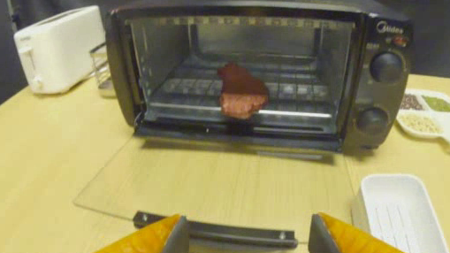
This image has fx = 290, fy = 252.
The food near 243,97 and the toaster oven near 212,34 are 0.239 m apart.
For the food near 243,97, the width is 0.059 m.
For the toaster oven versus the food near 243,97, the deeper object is the toaster oven.
